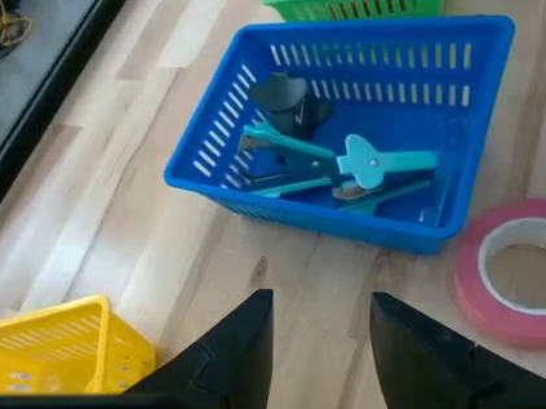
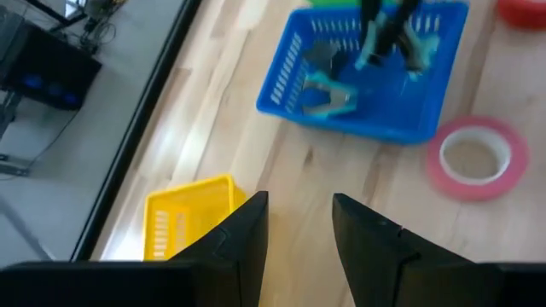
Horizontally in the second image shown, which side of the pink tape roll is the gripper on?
Left.
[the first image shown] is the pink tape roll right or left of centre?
Right.
